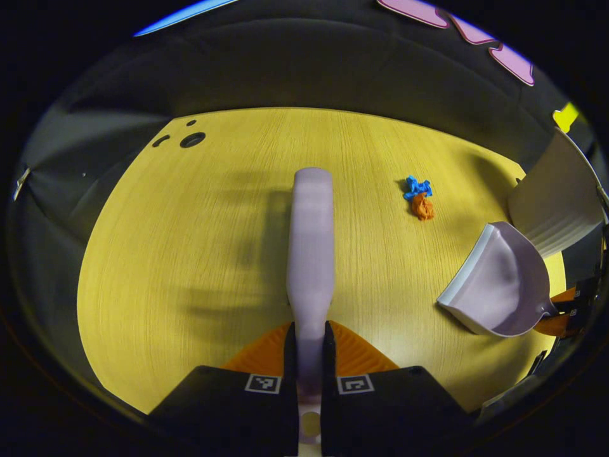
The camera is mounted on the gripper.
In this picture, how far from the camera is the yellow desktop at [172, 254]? roughly 207 mm
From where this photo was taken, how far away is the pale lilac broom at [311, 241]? roughly 139 mm
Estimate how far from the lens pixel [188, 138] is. roughly 318 mm
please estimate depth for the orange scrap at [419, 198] roughly 240 mm
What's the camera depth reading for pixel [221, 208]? roughly 239 mm
